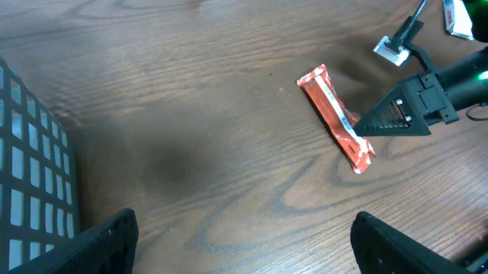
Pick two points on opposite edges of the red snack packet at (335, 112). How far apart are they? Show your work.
Actual size ≈ 17.3 cm
Edge pixels: (310, 73), (369, 164)
Apparent size = sqrt((369 - 310)^2 + (164 - 73)^2) = 108 px
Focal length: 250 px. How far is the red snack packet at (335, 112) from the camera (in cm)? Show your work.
Distance from the camera = focal length * actual size / apparent size = 250 * 17.3 / 108 = 40.0 cm
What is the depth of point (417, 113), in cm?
26.6
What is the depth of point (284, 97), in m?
0.41
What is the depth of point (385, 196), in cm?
36.0
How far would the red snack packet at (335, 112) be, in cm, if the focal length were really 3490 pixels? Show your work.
Distance from the camera = focal length * actual size / apparent size = 3490 * 17.3 / 108 = 559.0 cm
